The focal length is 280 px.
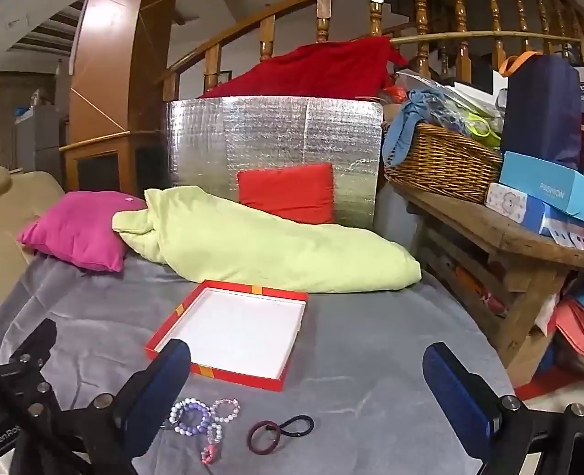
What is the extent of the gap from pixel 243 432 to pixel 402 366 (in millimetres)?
305

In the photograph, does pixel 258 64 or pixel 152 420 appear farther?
pixel 258 64

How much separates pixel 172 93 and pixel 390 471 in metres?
1.546

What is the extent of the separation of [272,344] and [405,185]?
690 millimetres

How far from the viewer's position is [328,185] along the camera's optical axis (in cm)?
119.1

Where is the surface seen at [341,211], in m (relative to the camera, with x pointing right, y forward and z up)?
(0.223, 1.259, 0.117)

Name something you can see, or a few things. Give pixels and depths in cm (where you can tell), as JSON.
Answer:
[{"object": "maroon hair tie", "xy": [265, 437]}, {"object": "purple bead bracelet", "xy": [191, 418]}, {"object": "wicker basket", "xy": [441, 163], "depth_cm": 76.6}, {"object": "wooden bench", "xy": [528, 247], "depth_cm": 44.6}, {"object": "dark blue hair tie", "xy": [297, 425]}]

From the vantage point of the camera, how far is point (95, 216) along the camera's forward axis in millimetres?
732

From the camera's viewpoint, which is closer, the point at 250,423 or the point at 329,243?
the point at 250,423

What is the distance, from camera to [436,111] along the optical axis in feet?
2.287

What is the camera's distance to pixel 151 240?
0.708m

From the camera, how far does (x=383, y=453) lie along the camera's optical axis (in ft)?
0.941

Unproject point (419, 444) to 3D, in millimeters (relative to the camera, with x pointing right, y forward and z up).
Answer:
(182, 291, -295)

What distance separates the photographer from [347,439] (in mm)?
314

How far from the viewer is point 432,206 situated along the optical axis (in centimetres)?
77.2

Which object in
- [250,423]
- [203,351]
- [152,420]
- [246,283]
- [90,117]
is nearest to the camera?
[152,420]

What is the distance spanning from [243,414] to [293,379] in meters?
0.107

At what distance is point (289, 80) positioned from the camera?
109.2 cm
